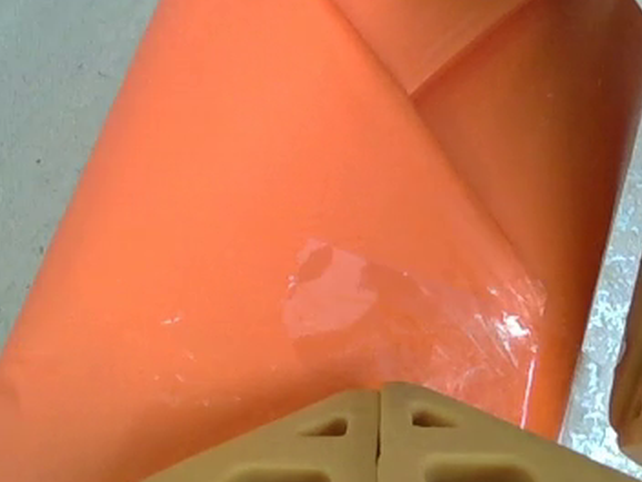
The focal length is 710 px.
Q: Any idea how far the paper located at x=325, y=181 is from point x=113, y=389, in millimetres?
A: 39 millimetres
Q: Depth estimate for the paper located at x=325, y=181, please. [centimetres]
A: 10.2 centimetres
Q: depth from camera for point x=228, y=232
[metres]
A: 0.101 metres
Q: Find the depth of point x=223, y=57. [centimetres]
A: 10.5 centimetres
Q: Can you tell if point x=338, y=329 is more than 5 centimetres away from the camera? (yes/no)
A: Yes
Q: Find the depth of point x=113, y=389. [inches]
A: 3.9 inches
